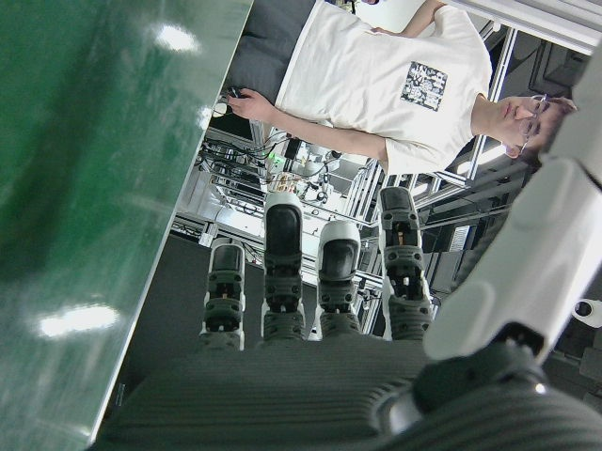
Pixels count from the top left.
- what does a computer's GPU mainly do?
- Renders graphics and runs parallel computations.
- The white T-shirt seen at (x=367, y=84) — depth?
- 129.7 centimetres.
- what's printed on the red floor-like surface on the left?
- That surface is green, with no visible print.
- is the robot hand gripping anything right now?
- No, nothing visible in its grip.
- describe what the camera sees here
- A sideways view past a robotic hand's fingers shows a person in glasses and a T-shirt beside a shiny green surface, with metal framing and equipment in the background.
- For the log: distance between the surface at (x=545, y=332) and the surface at (x=27, y=34)?
- 11.9 centimetres.
- How far from the surface at (x=144, y=277) is the white T-shirt seen at (x=367, y=84)?
- 120.3 centimetres.
